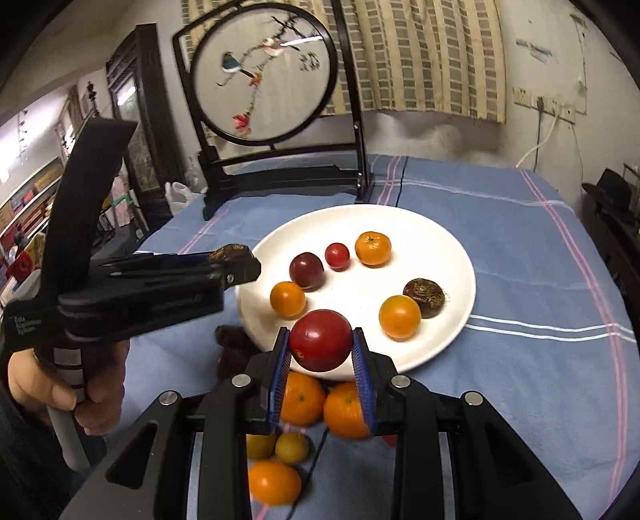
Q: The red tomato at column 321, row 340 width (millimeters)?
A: 29 mm
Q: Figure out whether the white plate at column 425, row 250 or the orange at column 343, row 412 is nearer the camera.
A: the orange
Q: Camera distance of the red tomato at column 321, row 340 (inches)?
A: 4.2 in
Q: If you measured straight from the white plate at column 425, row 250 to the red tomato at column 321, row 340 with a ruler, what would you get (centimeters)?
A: 22.6 cm
